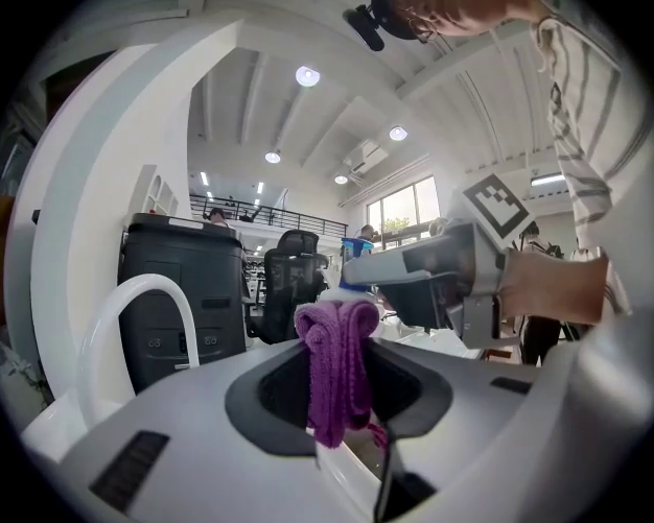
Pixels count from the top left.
- Give the pixel coordinates of the purple cloth.
- column 334, row 360
- The surface at column 248, row 193 is how far from the camera (meters)? No need to be exact.
- 5.4 m.
